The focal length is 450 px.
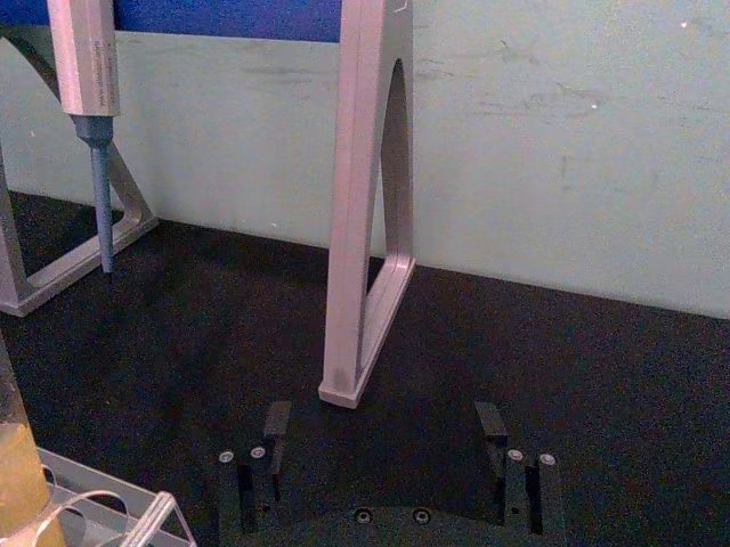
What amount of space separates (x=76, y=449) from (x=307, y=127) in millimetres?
288

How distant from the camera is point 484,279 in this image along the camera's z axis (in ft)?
1.302

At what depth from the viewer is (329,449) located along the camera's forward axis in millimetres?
261

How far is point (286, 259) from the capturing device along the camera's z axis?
0.425 metres

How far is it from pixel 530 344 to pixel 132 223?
39.1 cm

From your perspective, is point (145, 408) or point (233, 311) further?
point (233, 311)

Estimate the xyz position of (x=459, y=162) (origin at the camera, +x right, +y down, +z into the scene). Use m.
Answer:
(0.078, -0.090, 0.360)

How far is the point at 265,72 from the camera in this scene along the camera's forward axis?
0.372 metres

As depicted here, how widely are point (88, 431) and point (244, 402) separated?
0.305ft

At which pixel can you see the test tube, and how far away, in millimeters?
(18, 467), 170 millimeters

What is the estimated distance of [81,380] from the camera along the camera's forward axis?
11.89 inches

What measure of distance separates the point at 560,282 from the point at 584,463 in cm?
17.4

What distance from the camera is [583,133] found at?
323 millimetres

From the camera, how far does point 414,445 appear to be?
26.4cm

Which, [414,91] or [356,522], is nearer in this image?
[356,522]

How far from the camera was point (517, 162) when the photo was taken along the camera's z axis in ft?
1.140

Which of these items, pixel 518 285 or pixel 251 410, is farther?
pixel 518 285

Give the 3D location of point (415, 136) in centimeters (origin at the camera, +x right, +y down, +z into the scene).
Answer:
(4.3, -11.0, 35.8)
